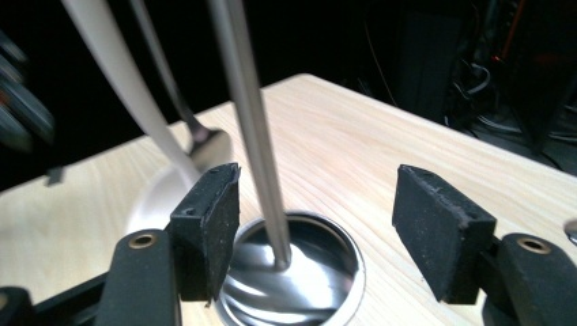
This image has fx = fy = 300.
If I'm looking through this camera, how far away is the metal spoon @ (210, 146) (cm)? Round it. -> 23 cm
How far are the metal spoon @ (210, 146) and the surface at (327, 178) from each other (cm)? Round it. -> 20 cm
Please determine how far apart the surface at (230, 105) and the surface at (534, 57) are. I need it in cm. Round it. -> 148 cm
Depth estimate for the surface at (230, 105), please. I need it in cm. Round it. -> 58 cm
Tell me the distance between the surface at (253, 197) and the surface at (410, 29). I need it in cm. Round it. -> 124 cm
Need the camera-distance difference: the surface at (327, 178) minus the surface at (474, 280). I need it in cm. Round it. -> 31 cm
